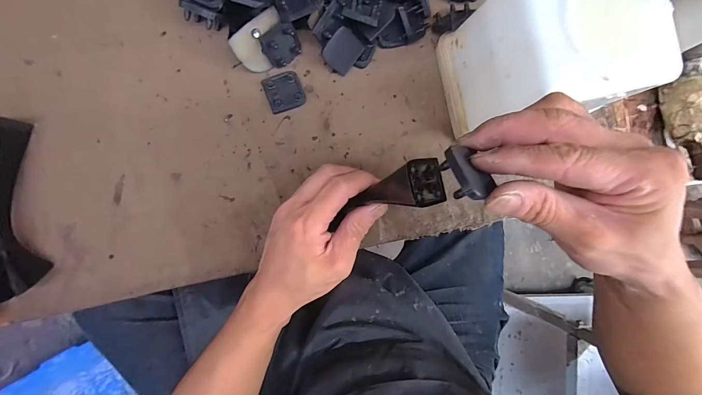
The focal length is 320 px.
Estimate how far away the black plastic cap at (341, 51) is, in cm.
28.6
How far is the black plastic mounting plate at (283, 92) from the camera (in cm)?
28.8
